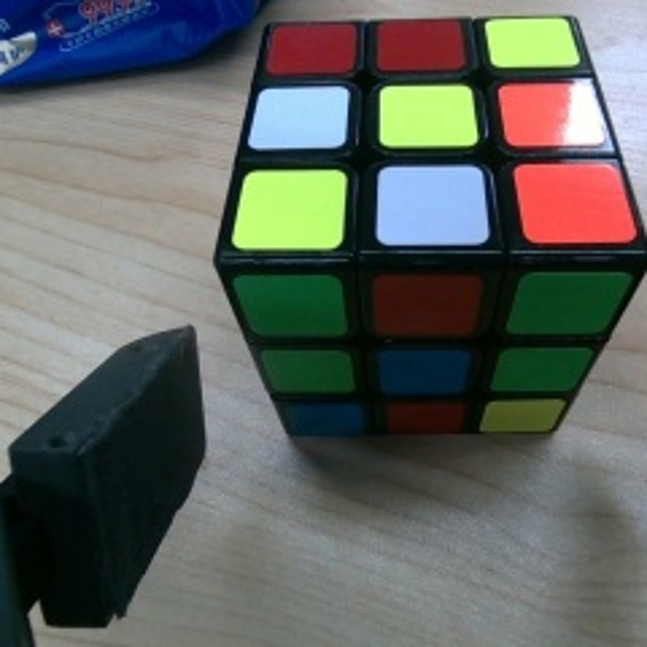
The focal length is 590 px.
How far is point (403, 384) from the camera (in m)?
0.10
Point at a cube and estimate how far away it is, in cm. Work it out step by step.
Position in the image: (429, 230)
Edge pixels: (218, 231), (639, 222)
Size in pixels = √((639 − 218)² + (231 − 222)²) = 421 px
True size ≈ 5.4 cm
Depth = focal length × true size / size in pixels = 590 × 5.4 / 421 = 7.6 cm
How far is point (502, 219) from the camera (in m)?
0.08
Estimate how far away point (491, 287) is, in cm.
7.8
